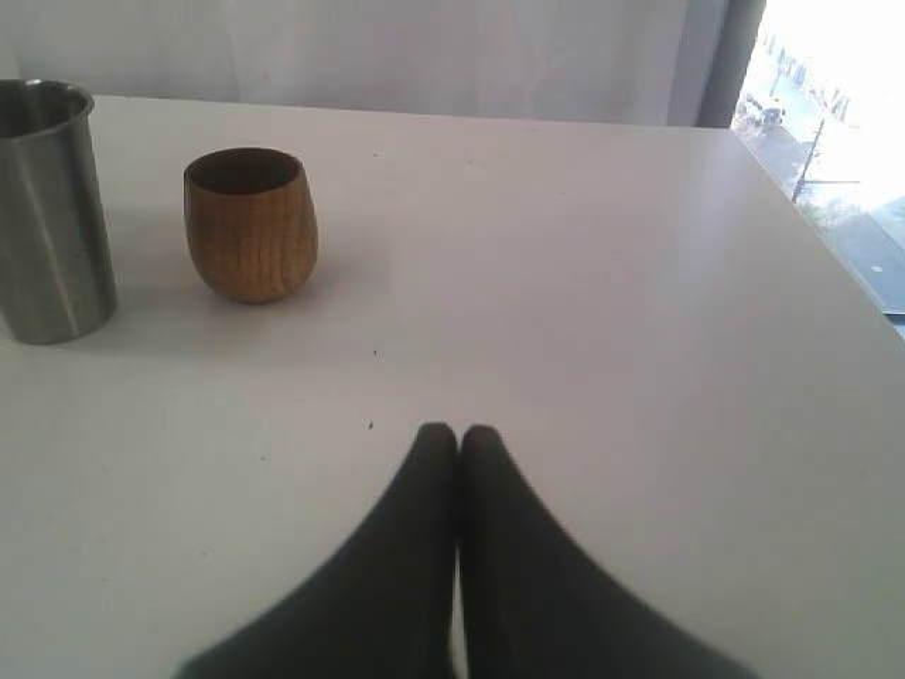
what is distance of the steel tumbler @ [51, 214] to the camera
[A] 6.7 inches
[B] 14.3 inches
[B] 14.3 inches
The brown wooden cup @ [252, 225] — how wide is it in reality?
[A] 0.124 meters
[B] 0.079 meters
[B] 0.079 meters
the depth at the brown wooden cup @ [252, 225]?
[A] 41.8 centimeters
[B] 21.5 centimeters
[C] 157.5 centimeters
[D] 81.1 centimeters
[A] 41.8 centimeters
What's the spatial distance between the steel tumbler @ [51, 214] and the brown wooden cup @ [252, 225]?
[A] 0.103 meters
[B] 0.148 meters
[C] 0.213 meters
[A] 0.103 meters
